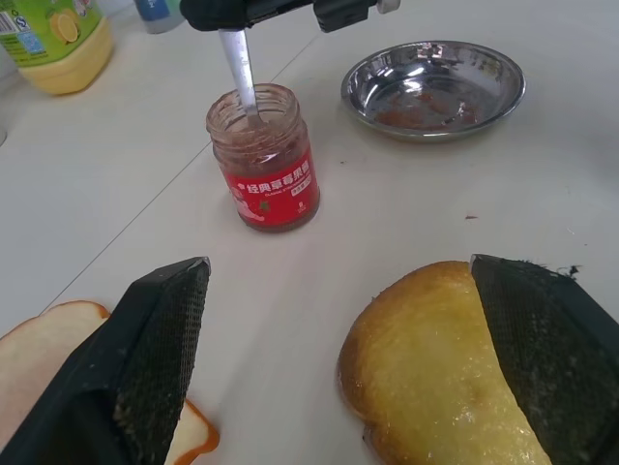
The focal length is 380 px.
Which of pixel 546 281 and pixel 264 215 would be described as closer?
pixel 546 281

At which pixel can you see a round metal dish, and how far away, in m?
(435, 81), 0.332 m

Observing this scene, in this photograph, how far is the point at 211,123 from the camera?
20.9 centimetres

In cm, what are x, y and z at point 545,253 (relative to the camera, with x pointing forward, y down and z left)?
(21.1, 1.0, -13.2)

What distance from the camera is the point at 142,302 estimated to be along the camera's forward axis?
7.0 centimetres

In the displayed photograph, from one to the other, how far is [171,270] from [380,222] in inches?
7.00

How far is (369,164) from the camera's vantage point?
0.284m

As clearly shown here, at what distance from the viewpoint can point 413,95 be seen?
0.326m

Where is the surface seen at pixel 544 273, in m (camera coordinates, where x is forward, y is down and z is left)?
(0.078, 0.008, -0.048)

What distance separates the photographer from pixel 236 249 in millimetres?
250

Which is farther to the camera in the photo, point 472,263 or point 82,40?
point 82,40

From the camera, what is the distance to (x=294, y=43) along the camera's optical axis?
0.440m

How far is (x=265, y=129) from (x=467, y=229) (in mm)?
133

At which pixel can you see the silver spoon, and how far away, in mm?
(240, 77), 211 mm

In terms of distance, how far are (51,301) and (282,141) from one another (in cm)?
18.4

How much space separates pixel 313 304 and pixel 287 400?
5.3 centimetres

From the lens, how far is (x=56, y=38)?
0.397m

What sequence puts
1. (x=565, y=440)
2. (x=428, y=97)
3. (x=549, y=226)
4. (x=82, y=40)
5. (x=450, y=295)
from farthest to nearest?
(x=82, y=40)
(x=428, y=97)
(x=549, y=226)
(x=450, y=295)
(x=565, y=440)

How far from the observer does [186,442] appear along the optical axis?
0.540ft
